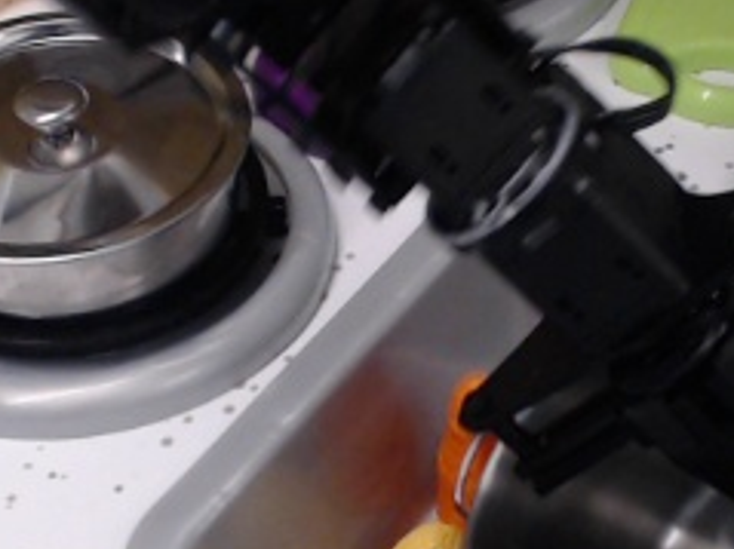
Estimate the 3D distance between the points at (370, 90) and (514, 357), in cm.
8.5
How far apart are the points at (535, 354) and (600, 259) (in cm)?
4.2
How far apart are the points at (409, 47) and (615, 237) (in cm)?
5.7
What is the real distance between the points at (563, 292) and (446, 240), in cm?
2.8
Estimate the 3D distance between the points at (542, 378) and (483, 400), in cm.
1.8
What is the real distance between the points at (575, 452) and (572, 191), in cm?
7.7
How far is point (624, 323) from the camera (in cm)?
39.4
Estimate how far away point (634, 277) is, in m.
0.386
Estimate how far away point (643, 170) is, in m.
0.409
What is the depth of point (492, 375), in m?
0.424
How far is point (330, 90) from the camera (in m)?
0.374
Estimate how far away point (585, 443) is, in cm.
42.4
